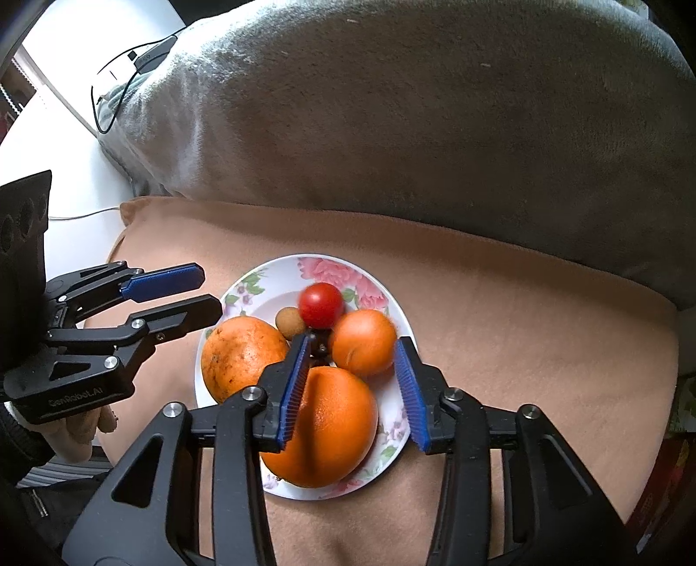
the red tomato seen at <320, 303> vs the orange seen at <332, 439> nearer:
The orange.
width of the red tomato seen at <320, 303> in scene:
3cm.
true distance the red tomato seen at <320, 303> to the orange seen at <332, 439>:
8cm.
